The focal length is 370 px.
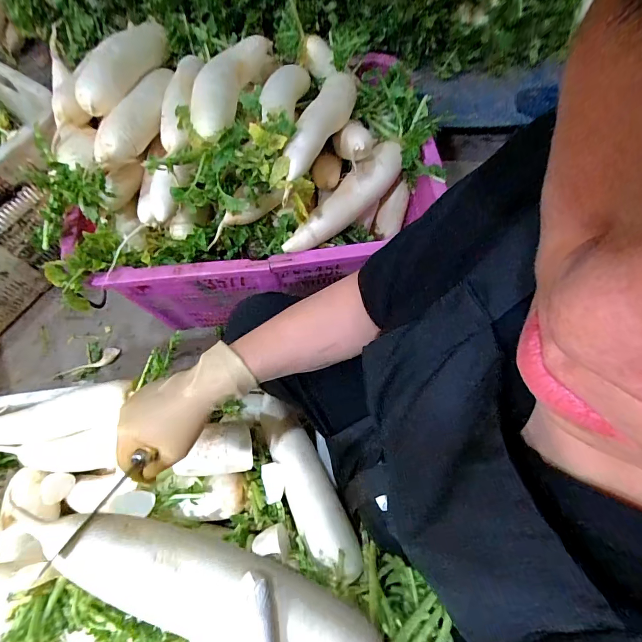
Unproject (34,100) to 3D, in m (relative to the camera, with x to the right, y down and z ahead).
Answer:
(-0.611, -0.470, 0.773)

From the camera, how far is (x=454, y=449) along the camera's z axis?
26.1cm

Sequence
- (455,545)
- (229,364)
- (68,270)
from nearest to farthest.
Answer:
(455,545) < (229,364) < (68,270)

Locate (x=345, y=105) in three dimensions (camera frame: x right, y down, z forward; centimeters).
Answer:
(4.4, -39.1, 66.8)

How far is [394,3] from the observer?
0.956 meters

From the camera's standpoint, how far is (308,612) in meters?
0.282

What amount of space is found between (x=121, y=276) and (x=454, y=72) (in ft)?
3.531

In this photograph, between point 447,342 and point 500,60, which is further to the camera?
point 500,60

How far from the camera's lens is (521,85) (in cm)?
105.2

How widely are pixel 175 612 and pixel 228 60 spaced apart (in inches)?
29.40

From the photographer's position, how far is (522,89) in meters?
1.060

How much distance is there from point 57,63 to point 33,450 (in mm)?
652

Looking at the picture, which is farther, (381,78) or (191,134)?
(381,78)

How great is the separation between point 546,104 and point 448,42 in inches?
14.04

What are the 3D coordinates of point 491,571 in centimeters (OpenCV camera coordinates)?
(10.5, 15.4, 22.6)

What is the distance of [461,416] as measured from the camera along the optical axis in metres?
0.265

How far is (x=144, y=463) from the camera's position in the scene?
0.354 meters

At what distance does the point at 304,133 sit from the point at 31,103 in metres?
0.676

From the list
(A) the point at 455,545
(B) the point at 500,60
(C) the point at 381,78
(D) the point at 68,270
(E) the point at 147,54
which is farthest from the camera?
(B) the point at 500,60

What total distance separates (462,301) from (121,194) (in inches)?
23.63

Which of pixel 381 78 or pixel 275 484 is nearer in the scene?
pixel 275 484

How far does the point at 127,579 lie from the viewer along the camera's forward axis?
0.903 ft

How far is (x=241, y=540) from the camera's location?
1.513 feet
